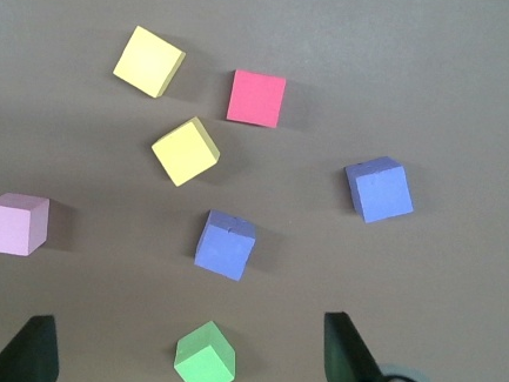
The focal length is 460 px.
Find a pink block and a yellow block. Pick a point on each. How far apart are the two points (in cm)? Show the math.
Pink block: pixel (15, 219), depth ≈ 56.9 cm
Yellow block: pixel (149, 62), depth ≈ 53.3 cm
Offset in the image plane ≈ 25.7 cm
Depth offset = 56.9 - 53.3 = 3.6 cm
Distance = √(offset in the image plane² + depth offset²) = √(25.7² + 3.6²) = 26.0 cm
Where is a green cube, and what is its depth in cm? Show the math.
Position in the image: (203, 362)
Edges: (180, 375), (229, 345)
Span in the image = √((229 - 180)² + (375 - 345)²) = 57 px
Physical span ≈ 7.9 cm
Depth = focal length × physical span / span in the image = 460 × 7.9 / 57 = 63.8 cm
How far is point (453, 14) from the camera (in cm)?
56.0
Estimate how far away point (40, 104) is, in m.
0.606
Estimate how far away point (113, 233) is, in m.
0.634
